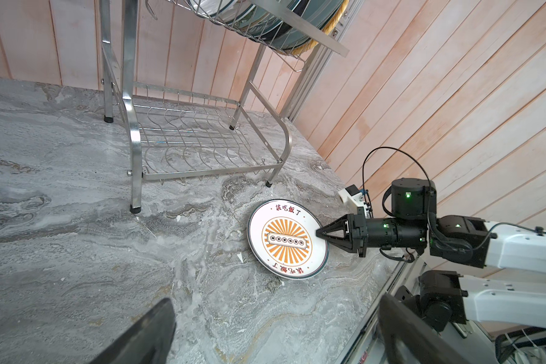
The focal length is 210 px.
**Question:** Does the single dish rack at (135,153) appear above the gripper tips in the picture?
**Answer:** yes

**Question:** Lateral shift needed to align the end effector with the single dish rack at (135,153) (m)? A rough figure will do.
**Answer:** left 0.19 m

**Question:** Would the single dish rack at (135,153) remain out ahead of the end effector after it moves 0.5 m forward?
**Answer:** no

